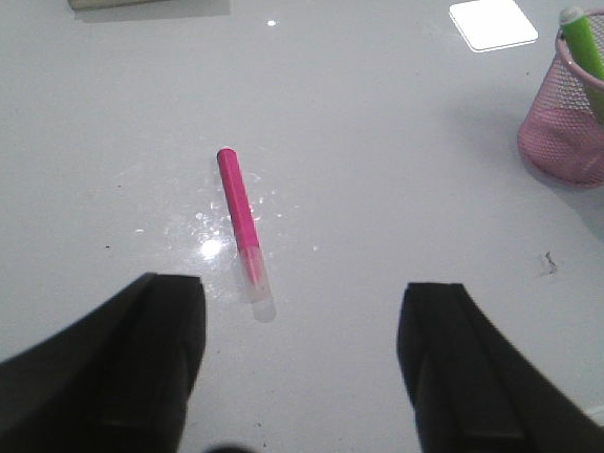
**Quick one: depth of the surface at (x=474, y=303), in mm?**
Its depth is about 105 mm.

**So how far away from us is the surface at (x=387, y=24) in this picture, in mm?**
I'd say 505 mm.

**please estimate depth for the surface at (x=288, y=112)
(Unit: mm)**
Depth: 445 mm.

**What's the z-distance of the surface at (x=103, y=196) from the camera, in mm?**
Its depth is about 403 mm.

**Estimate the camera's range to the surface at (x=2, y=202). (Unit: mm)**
402 mm or so.

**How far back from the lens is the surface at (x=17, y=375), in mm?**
It's roughly 75 mm from the lens.

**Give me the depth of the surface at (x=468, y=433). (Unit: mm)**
About 73 mm from the camera.

